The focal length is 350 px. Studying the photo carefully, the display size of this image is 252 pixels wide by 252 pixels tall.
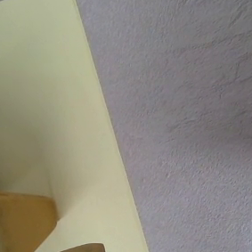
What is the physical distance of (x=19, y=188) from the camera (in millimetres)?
238

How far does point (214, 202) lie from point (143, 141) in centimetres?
3.6

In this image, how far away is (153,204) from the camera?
14.0 cm

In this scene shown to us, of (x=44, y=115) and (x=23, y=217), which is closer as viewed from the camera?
(x=23, y=217)

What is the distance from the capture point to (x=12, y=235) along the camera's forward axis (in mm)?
157

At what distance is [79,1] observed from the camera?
0.144 meters

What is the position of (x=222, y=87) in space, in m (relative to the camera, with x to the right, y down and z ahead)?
(0.029, -0.012, 0.103)

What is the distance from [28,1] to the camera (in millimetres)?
172

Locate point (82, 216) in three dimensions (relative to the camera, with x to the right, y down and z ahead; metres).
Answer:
(-0.022, 0.047, 0.186)

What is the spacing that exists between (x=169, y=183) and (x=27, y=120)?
0.105 meters

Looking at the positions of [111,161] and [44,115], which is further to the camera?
[44,115]

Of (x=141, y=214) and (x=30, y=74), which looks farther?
(x=30, y=74)

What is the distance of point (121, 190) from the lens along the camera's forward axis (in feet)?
0.505

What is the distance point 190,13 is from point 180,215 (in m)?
0.072

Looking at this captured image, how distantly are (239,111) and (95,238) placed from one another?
0.370ft

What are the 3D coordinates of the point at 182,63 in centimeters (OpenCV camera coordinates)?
(1.8, -2.0, 11.2)

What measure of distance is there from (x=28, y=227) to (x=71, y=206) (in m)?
0.027

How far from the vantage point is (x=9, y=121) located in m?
0.222

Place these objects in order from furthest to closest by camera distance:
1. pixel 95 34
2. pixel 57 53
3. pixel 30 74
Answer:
1. pixel 30 74
2. pixel 57 53
3. pixel 95 34

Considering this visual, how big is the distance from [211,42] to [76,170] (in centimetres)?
10.2

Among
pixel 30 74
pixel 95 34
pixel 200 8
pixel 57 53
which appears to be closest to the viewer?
pixel 200 8

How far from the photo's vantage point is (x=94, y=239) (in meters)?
0.182

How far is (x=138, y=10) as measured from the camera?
0.121 metres
